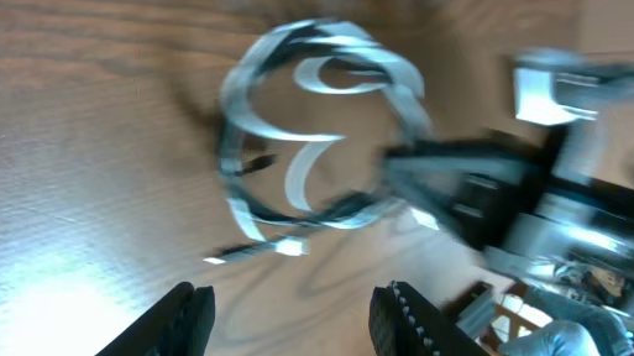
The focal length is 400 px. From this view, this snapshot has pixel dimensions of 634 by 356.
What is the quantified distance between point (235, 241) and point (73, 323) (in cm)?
12.9

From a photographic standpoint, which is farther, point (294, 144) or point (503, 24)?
point (503, 24)

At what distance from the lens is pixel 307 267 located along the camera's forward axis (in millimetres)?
402

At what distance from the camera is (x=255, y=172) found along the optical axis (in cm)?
34.0

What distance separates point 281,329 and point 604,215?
282 mm

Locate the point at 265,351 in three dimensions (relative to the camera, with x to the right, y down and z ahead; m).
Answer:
(-0.050, 0.165, 0.385)

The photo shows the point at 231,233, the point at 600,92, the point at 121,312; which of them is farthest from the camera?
the point at 231,233

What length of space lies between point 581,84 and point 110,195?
29.7 cm

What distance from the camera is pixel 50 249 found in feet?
0.807

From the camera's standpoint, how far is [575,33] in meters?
0.765

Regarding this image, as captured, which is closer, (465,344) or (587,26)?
(465,344)

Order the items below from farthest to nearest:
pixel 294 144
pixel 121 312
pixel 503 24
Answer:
pixel 503 24
pixel 294 144
pixel 121 312

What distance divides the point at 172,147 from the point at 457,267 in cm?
47.7

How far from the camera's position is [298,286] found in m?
0.399

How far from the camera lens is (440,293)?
23.28 inches

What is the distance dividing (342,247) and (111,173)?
0.817 feet

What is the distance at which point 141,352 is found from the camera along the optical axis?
0.201 feet

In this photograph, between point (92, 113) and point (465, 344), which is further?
point (92, 113)

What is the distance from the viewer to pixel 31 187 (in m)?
0.233

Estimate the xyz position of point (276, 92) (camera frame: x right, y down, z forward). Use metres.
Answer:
(-0.035, -0.074, 0.341)

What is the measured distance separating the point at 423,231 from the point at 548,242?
29.4cm

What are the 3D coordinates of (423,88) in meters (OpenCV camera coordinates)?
(0.124, -0.106, 0.477)

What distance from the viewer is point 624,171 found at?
794 mm
